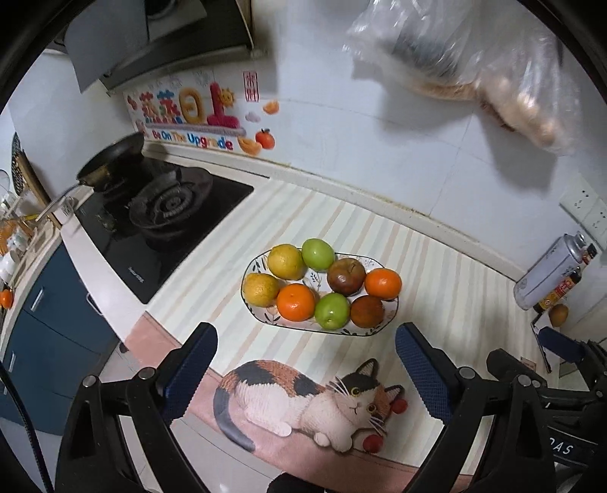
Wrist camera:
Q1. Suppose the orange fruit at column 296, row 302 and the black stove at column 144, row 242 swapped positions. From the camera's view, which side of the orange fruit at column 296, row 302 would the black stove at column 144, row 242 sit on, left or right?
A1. right

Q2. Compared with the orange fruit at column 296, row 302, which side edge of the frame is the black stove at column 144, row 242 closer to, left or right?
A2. left

